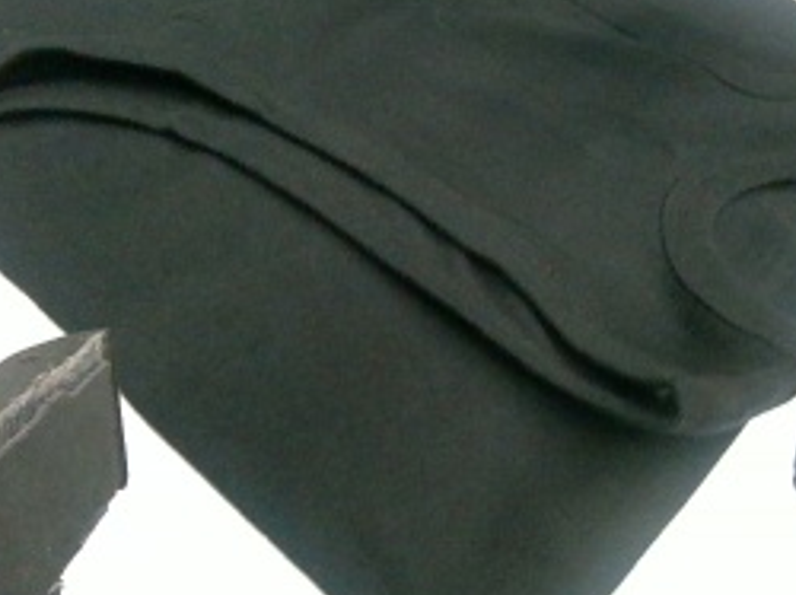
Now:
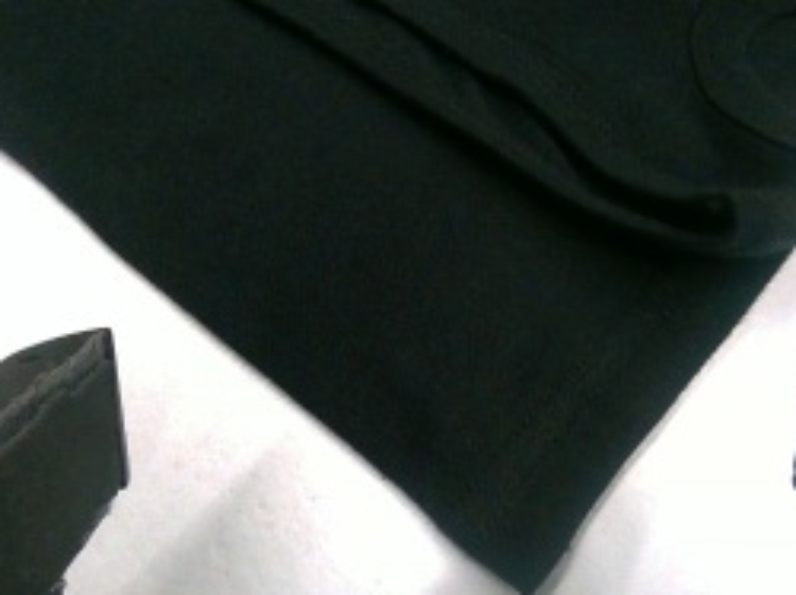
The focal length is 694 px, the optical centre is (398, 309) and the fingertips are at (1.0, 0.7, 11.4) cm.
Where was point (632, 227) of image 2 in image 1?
[594, 403]
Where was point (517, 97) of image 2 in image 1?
[501, 273]
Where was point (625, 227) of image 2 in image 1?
[590, 402]
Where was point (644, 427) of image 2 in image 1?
[605, 592]
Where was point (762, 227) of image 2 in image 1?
[705, 414]
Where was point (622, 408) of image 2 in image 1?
[583, 575]
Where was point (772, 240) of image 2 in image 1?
[716, 423]
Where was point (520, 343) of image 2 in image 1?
[492, 508]
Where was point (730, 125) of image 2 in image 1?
[693, 301]
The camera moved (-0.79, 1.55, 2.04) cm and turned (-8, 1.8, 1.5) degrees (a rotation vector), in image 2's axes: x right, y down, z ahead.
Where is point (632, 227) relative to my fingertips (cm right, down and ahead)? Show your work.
Same point in image 1: (594, 403)
Lens distortion: small
With the camera's turn undone = (594, 403) rotated by (8, -1.8, -1.5) degrees = (570, 300)
Disparity in y = 300 − 227 = 73 px
Pixels from centre = 300 − 309 = -9 px
Depth = (focal length × move down − pixels from centre × move ahead) / disparity = (694 × 1.55 − (-9) × 2.04) / 73 = (1075.7 − (-18.36)) / 73 = 1094.06 / 73 = 15.0 cm
Right of the camera = (x − centre x) × depth / focal length = (632 − 398) × 15.0 / 694 = 5.1 cm
Down from the camera = (y − centre y) × depth / focal length = (227 − 309) × 15.0 / 694 = -1.8 cm
From the fingertips = (right, down, depth) − fingertips = (5.1, -1.8, 15.0) − (1.0, 0.7, 11.4) = (4.1, -2.5, 3.6) cm
If I closed now, would that point be between the fingertips? no
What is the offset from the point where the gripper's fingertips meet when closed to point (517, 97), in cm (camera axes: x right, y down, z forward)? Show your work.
Same point in image 1: (501, 273)
Lens distortion: small
With the camera's turn undone = (501, 273) rotated by (8, -1.8, -1.5) degrees = (478, 172)
Disparity in y = 172 − 97 = 75 px
Pixels from centre = 172 − 309 = -137 px
Depth = (focal length × move down − pixels from centre × move ahead) / disparity = (694 × 1.55 − (-137) × 2.04) / 75 = (1075.7 − (-279.48)) / 75 = 1355.18 / 75 = 18.1 cm
Right of the camera = (x − centre x) × depth / focal length = (517 − 398) × 18.1 / 694 = 3.1 cm
Down from the camera = (y − centre y) × depth / focal length = (97 − 309) × 18.1 / 694 = -5.5 cm
From the fingertips = (right, down, depth) − fingertips = (3.1, -5.5, 18.1) − (1.0, 0.7, 11.4) = (2.1, -6.2, 6.7) cm
If I closed now, would that point be between the fingertips? no
